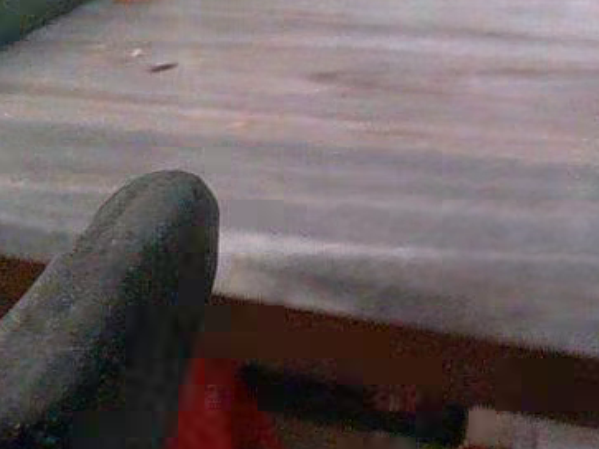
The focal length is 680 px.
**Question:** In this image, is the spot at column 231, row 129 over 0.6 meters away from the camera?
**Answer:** no

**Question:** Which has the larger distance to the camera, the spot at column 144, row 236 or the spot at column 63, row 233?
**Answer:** the spot at column 63, row 233

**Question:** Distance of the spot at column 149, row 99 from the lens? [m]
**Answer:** approximately 0.267 meters

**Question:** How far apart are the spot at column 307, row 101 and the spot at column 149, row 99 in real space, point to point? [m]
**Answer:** approximately 0.061 meters

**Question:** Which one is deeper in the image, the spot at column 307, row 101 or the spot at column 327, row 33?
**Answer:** the spot at column 327, row 33

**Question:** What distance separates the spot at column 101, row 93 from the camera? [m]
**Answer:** approximately 0.272 meters

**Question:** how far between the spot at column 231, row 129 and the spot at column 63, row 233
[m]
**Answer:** approximately 0.070 meters

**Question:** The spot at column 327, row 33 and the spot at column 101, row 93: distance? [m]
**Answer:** approximately 0.111 meters

